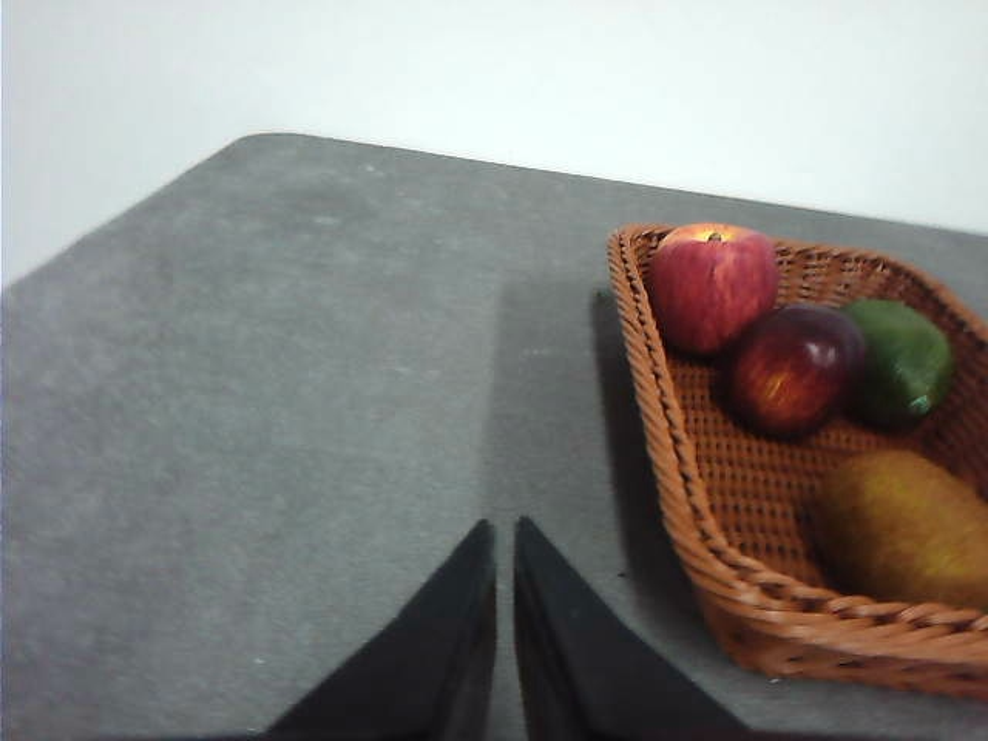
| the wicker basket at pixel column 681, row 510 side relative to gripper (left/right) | right |
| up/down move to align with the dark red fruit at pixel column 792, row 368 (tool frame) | 3.9 centimetres down |
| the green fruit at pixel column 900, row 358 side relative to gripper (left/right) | right |
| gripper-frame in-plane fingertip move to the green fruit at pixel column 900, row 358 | 18.8 centimetres right / 4.2 centimetres down |
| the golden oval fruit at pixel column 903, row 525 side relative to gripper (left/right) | right |
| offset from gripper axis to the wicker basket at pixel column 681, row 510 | 5.3 centimetres right / 4.6 centimetres down |
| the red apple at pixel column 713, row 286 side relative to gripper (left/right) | right |
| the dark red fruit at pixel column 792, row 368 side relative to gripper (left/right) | right |
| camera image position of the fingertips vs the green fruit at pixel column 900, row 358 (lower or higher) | lower |
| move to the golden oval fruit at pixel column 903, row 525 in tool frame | 14.0 centimetres right / 6.8 centimetres down / 11.0 centimetres forward |
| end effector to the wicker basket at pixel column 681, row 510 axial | 8.4 centimetres |
